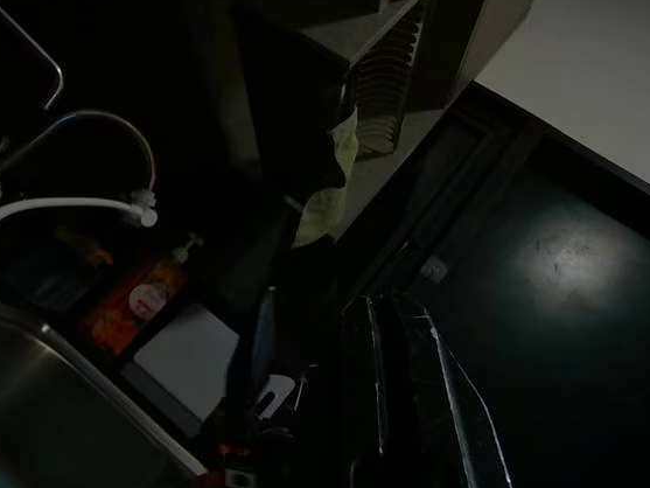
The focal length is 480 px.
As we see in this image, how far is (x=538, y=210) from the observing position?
1.124 m

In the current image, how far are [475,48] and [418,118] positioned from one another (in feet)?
0.654

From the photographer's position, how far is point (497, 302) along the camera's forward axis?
3.446 ft

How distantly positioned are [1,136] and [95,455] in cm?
46.6

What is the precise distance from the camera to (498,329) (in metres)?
1.031

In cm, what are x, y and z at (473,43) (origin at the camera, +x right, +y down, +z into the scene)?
(31.8, -42.8, 98.8)

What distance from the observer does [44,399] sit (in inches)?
28.37

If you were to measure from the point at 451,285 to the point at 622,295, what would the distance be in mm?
401

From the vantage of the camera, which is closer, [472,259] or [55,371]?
[55,371]

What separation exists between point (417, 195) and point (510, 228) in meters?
0.236

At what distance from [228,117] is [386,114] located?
34.0cm

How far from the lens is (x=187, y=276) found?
0.906 m

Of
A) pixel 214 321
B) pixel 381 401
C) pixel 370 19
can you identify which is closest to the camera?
pixel 381 401

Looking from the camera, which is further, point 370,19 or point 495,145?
point 495,145

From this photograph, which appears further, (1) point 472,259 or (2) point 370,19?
(1) point 472,259

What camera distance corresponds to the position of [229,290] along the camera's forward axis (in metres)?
1.065

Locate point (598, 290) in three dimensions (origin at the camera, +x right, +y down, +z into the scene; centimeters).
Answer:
(63.5, 10.6, 106.1)

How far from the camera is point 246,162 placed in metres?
1.094

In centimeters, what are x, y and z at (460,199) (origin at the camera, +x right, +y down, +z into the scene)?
(33.2, -11.1, 113.1)

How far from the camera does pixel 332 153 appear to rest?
759mm

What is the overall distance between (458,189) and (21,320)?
3.023 feet

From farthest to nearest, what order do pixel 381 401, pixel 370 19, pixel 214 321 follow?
pixel 214 321, pixel 370 19, pixel 381 401

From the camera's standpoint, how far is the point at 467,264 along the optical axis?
1.081 meters
